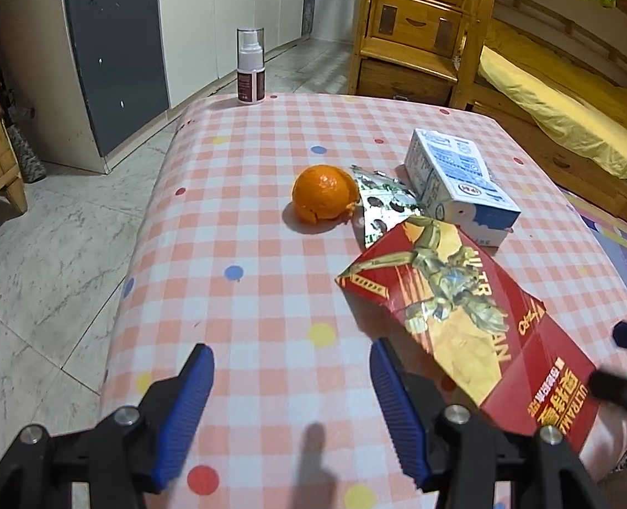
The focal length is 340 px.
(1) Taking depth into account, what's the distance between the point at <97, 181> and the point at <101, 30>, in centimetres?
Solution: 49.9 cm
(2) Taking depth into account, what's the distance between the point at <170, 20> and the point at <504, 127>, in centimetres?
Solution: 135.5 cm
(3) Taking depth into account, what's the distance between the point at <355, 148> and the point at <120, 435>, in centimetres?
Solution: 31.5 cm
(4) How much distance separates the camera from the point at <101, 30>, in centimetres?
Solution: 67.7 cm
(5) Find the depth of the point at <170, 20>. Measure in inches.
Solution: 37.0 in
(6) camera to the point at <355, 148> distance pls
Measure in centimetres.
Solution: 32.6 cm
